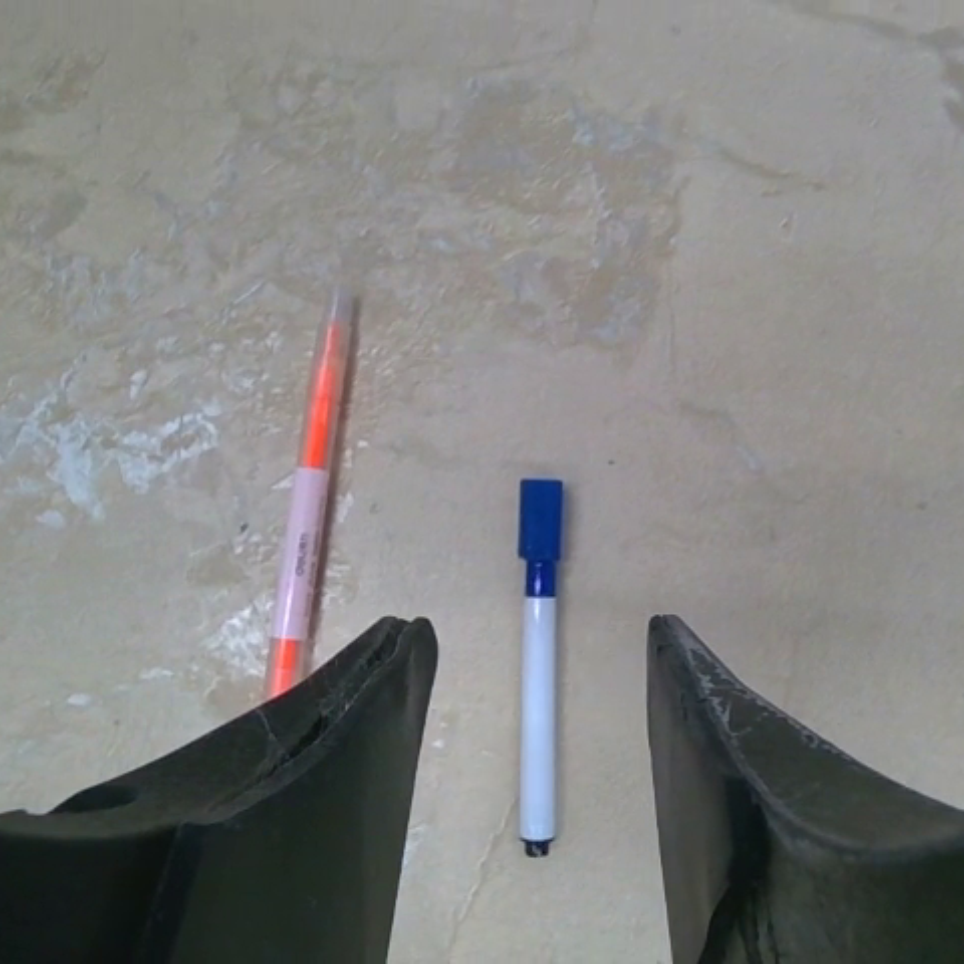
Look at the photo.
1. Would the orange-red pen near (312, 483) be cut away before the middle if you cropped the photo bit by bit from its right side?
no
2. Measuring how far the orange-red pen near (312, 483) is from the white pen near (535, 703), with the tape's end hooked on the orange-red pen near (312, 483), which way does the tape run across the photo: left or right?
right
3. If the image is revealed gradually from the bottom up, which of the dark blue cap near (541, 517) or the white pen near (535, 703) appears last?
the dark blue cap
